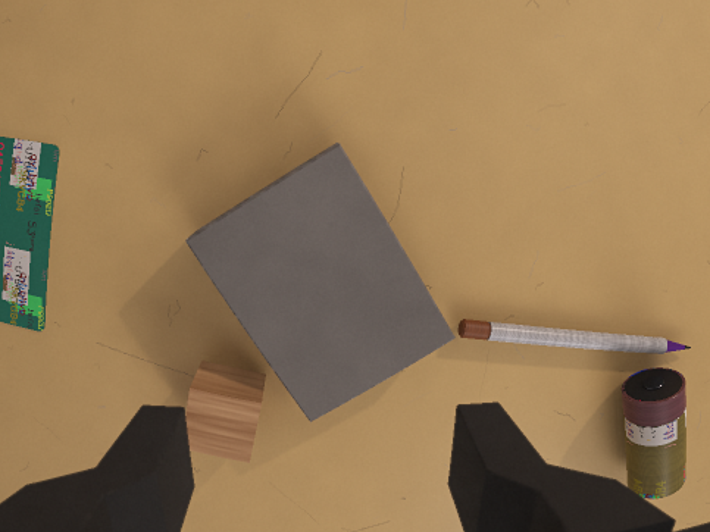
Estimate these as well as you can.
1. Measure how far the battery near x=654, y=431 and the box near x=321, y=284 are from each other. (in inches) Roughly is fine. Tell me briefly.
Straight line: 7 inches.
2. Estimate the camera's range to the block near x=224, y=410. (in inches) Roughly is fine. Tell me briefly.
I'd say 9 inches.
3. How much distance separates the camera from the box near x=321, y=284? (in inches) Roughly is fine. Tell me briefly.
Around 9 inches.
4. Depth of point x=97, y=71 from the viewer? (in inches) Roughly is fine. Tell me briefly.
8 inches from the camera.
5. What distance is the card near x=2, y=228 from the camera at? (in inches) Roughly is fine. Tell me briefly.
9 inches, roughly.
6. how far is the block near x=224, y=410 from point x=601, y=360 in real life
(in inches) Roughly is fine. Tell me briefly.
approx 7 inches
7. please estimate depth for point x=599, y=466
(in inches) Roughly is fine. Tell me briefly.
The depth is 11 inches.
